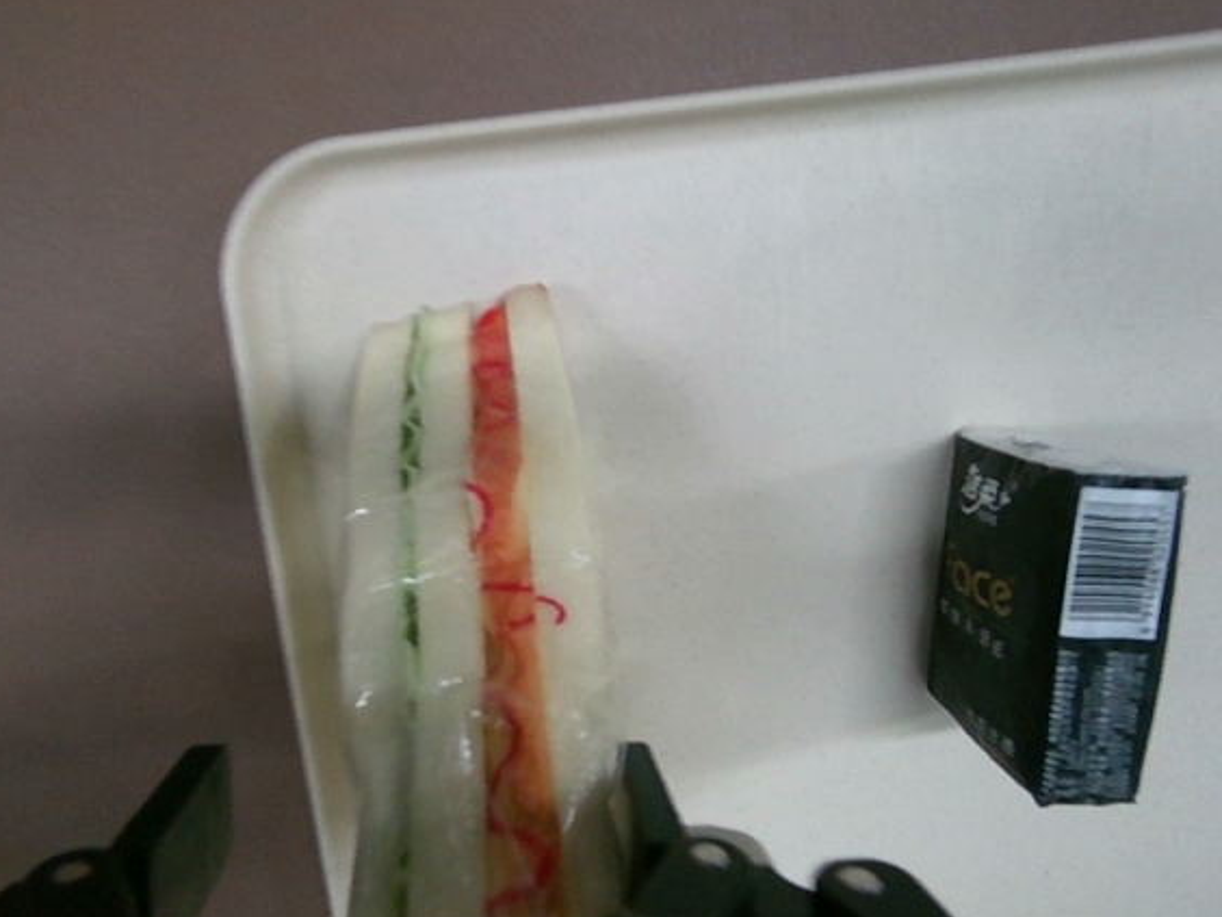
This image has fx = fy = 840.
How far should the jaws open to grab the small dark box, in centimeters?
5.4 cm
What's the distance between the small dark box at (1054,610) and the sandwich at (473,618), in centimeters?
12.6 cm
